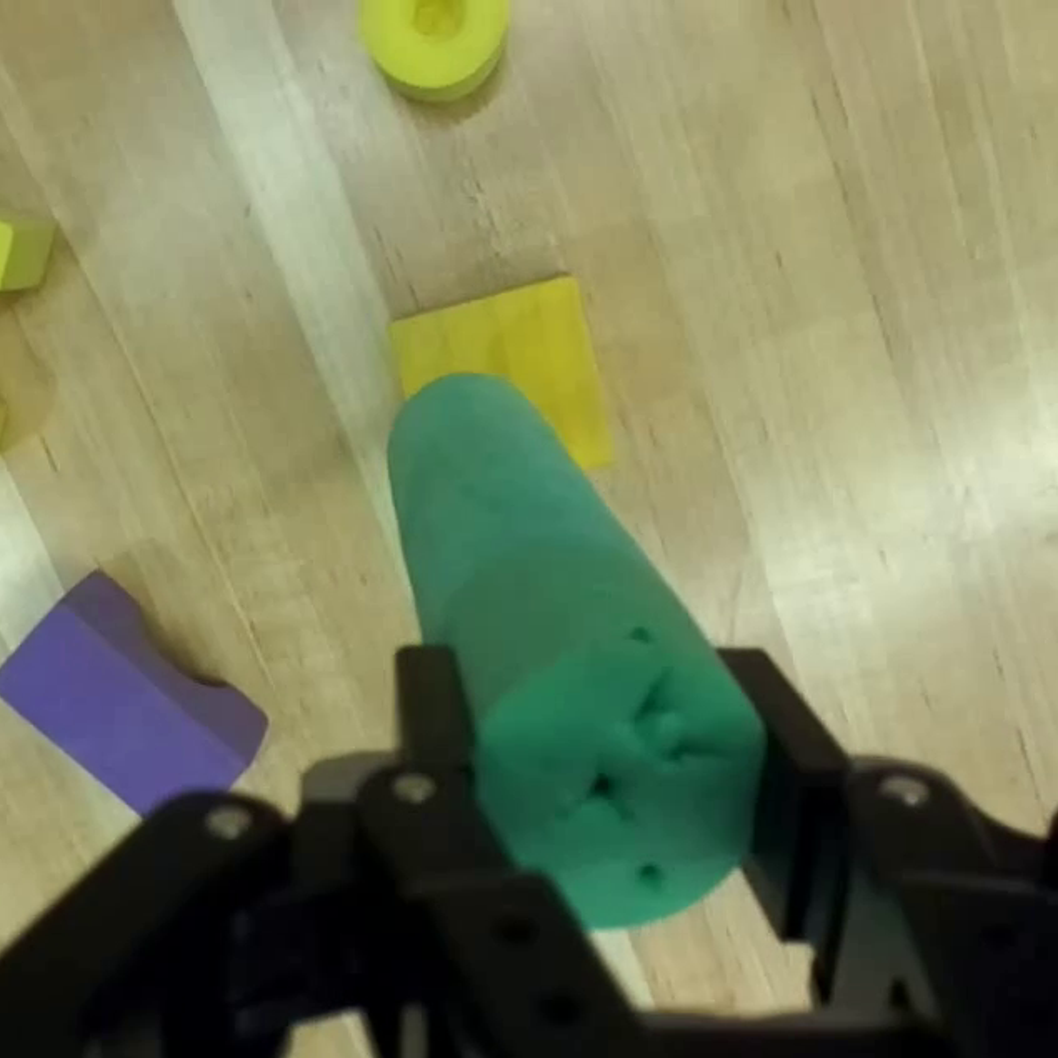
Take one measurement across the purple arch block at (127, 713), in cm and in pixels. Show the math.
Actual size ≈ 4.3 cm
Opposite edges: (81, 766), (177, 657)
Size in pixels = √((177 - 81)² + (766 - 657)²) = 145 px
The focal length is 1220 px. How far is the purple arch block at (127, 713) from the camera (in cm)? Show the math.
Distance = focal length × actual size / size in pixels = 1220 × 4.3 / 145 = 36.2 cm
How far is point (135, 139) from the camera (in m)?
0.359
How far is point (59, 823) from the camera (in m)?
0.424
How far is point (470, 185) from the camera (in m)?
0.354
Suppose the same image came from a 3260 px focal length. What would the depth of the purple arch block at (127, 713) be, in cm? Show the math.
Distance = focal length × actual size / size in pixels = 3260 × 4.3 / 145 = 96.7 cm
